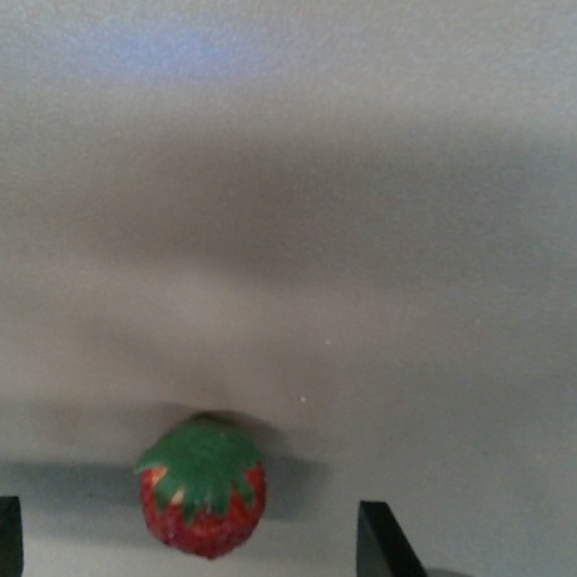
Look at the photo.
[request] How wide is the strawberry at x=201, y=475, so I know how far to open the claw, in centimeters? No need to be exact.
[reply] 3 centimeters
